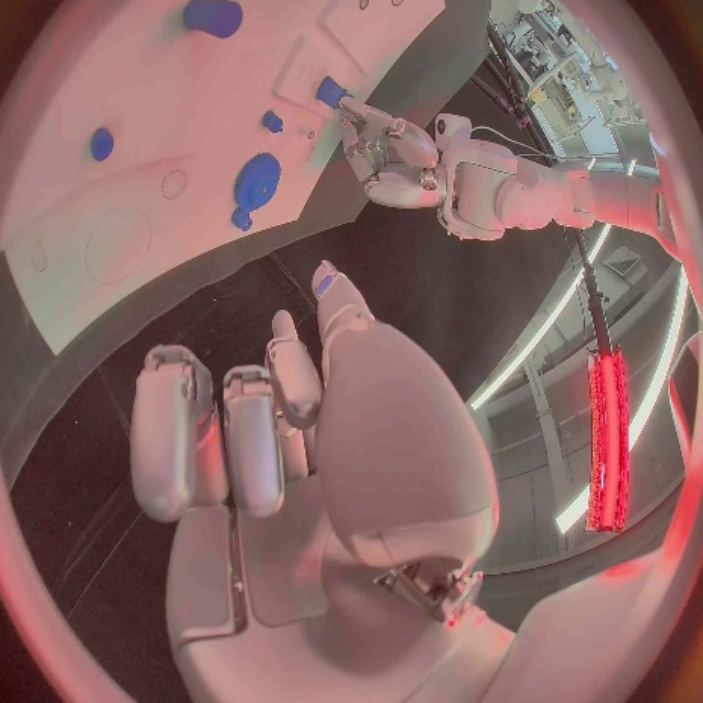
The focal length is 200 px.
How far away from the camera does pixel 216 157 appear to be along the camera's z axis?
125 mm

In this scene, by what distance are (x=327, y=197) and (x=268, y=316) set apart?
21.58 inches

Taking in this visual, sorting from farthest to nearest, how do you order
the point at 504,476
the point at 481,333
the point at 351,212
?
1. the point at 504,476
2. the point at 481,333
3. the point at 351,212

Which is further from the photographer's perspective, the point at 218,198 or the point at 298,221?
the point at 298,221

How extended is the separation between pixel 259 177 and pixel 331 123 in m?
0.126

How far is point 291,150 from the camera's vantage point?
198 mm

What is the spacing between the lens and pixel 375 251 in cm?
94.8

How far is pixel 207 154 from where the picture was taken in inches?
4.52

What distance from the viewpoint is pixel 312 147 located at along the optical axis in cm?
22.4

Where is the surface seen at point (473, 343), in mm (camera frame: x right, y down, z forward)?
(685, -34, 1030)

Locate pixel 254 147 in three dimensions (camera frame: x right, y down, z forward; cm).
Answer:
(-9.6, -16.6, 15.2)

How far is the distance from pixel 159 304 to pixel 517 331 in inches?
56.55

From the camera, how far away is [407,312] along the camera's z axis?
1032 mm

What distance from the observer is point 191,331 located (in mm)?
568

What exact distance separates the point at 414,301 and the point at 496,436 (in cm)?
224.4

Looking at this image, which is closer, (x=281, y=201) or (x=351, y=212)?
(x=281, y=201)

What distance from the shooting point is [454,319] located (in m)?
1.005
